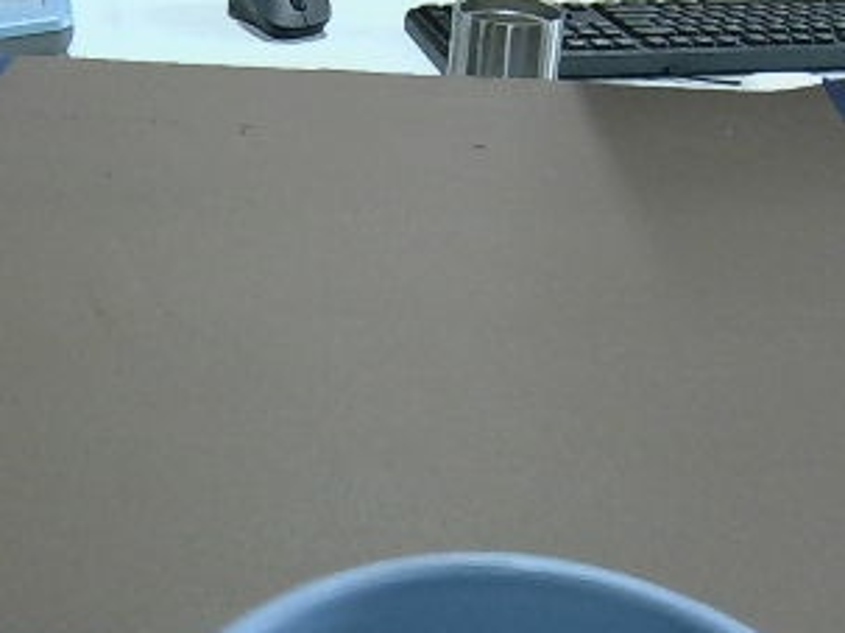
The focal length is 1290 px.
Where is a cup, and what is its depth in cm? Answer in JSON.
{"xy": [503, 37], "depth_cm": 64.8}
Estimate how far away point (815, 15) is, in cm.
104.3
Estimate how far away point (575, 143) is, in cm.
56.0
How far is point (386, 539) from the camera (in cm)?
32.5
